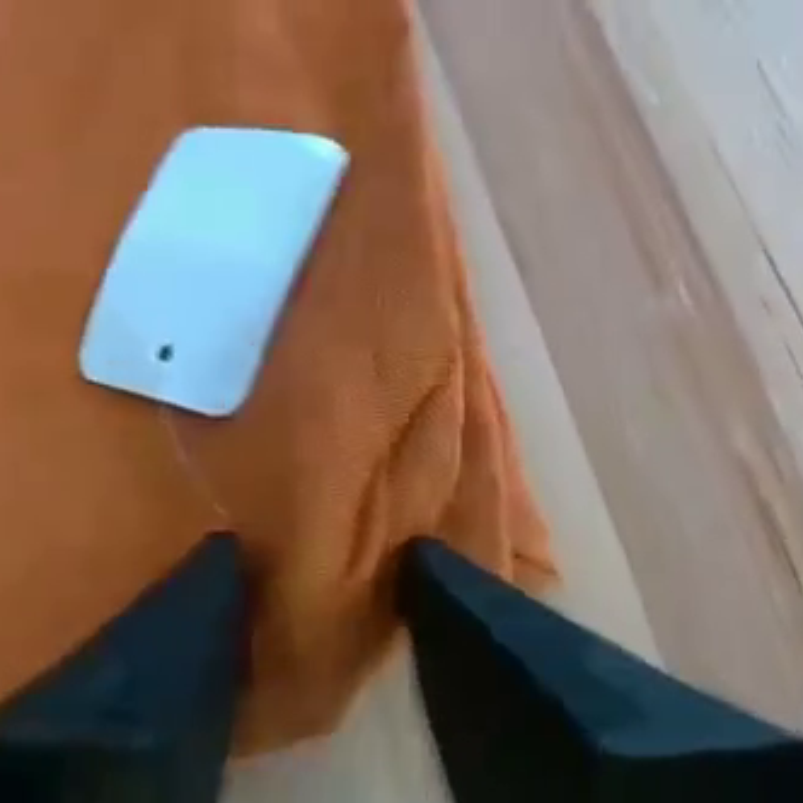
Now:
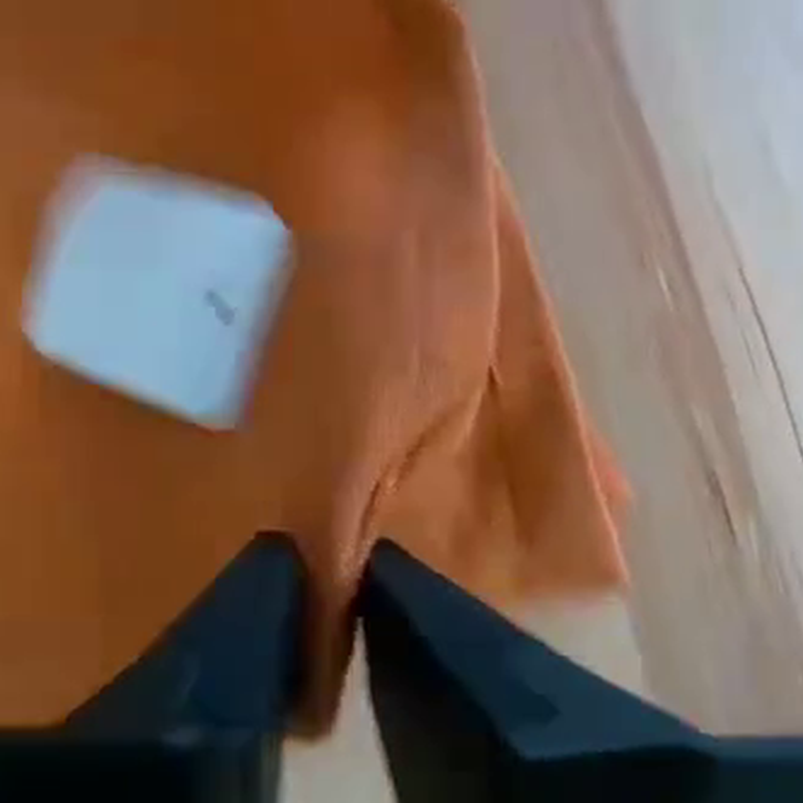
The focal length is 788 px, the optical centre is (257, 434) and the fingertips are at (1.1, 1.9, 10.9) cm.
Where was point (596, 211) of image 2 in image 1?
[599, 226]
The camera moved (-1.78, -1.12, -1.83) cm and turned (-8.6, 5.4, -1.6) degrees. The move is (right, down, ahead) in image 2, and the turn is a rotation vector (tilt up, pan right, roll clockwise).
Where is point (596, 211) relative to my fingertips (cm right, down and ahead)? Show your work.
Match in image 1: (599, 226)
Lens distortion: small
Without the rotation = (599, 226) rotated by (8.6, -5.4, 1.6) degrees = (536, 113)
Parallax in y = 113 - 211 = -98 px
Pixels from centre = 113 - 434 = -321 px
Depth = (focal length × move down - pixels from centre × move ahead) / parallax = (788 × (-1.12) - (-321) × (-1.83)) / (-98) = (-882.56 - 587.43) / (-98) = -1469.99 / (-98) = 15.0 cm
Right of the camera = (x - centre x) × depth / focal length = (596 - 257) × 15.0 / 788 = 6.5 cm
Down from the camera = (y - centre y) × depth / focal length = (211 - 434) × 15.0 / 788 = -4.2 cm
Offset = (right, down, depth) - fingertips = (6.5, -4.2, 15.0) - (1.1, 1.9, 10.9) = (5.4, -6.1, 4.1) cm
Between the fingers? no
